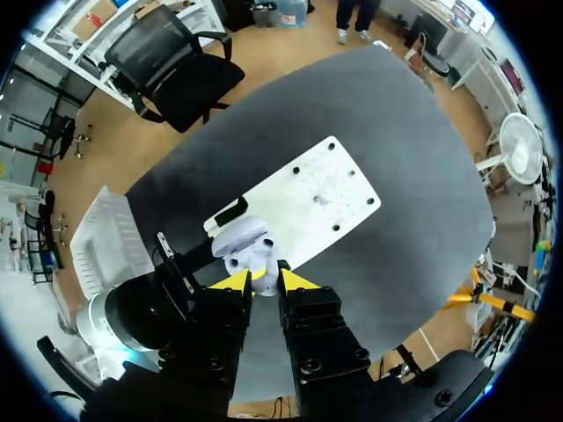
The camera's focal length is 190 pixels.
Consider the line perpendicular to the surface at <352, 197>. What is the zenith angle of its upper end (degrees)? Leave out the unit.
0
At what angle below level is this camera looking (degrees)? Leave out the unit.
85
